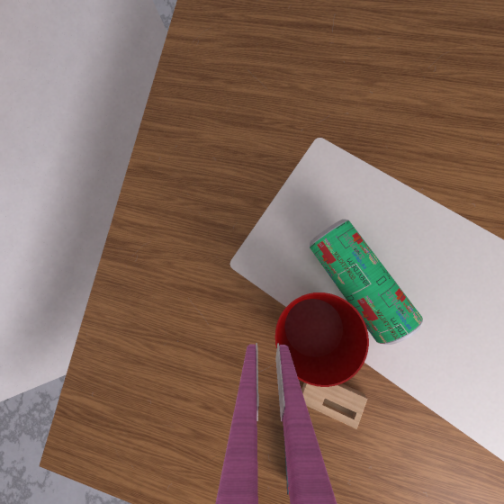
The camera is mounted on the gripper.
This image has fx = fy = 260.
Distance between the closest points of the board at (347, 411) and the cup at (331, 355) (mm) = 13
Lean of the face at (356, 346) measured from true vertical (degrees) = 7
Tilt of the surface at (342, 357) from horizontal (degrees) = 83
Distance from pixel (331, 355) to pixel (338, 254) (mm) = 117
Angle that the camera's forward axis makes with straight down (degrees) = 10
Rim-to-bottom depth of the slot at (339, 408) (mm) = 8
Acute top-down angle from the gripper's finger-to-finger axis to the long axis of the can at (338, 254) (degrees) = 56
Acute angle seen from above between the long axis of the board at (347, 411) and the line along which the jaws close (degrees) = 21
